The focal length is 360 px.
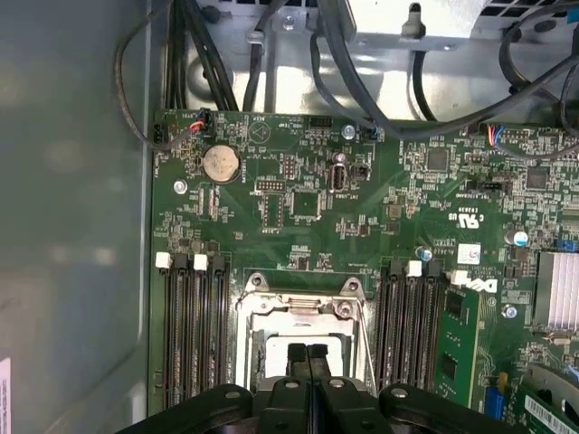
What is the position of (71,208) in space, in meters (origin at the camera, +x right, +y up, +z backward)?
(-0.082, 0.005, -0.136)

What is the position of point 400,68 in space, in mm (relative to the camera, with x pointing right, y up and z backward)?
(68, 92, -214)

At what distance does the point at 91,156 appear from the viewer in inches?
5.82

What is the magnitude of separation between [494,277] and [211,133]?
0.602ft

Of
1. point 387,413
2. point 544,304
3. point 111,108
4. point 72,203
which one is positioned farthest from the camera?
point 544,304

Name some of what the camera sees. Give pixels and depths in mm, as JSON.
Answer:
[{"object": "green motherboard", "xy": [298, 207], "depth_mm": 206}]

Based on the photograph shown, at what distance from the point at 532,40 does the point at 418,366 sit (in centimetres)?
20.7

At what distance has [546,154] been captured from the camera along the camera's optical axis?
0.203 meters

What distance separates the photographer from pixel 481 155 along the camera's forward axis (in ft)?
0.668

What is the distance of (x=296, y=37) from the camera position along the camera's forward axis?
21.4cm

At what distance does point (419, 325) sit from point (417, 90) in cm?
13.6

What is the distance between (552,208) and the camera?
0.205 m

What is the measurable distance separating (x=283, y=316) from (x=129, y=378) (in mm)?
89

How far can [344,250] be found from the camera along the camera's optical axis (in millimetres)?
207

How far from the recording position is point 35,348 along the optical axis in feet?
0.392

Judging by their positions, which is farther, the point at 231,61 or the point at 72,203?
the point at 231,61

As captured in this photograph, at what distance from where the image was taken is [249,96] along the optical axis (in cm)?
21.4

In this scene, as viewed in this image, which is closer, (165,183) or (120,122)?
(120,122)
